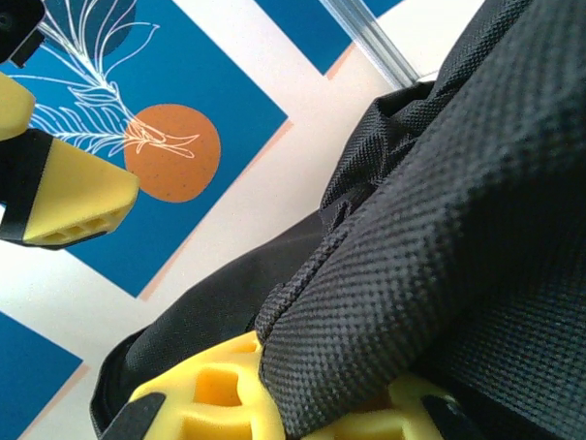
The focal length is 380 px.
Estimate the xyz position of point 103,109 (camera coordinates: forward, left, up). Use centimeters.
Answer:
(57.9, 29.6, 17.3)

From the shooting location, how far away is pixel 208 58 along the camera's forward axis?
24.94 inches

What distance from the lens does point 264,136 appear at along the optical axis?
2.233 feet

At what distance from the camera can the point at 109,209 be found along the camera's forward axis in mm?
183

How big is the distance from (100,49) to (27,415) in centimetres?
57.3

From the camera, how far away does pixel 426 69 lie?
2.414 feet

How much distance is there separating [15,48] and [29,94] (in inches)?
4.15

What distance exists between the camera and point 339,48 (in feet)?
2.375

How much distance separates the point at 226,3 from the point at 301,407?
711mm

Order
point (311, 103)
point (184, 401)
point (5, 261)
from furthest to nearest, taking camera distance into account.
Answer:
point (311, 103) → point (5, 261) → point (184, 401)

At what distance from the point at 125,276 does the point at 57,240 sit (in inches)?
17.67

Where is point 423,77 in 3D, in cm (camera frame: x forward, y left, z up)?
(75.4, -26.0, 28.5)

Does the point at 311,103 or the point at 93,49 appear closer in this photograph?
the point at 93,49

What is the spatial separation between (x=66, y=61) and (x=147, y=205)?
0.246 metres

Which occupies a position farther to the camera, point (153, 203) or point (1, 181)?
point (153, 203)

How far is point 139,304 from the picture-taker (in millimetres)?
622

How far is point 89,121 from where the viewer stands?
1.881ft

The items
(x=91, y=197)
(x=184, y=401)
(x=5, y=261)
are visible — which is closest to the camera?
(x=184, y=401)

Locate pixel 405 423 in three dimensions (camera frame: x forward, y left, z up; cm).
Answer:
(5.7, -1.7, -3.1)

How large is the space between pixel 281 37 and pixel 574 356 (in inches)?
28.09

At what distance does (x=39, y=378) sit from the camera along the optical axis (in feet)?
1.886

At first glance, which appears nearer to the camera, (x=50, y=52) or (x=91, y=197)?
(x=91, y=197)

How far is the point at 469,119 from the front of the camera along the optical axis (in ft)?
0.164
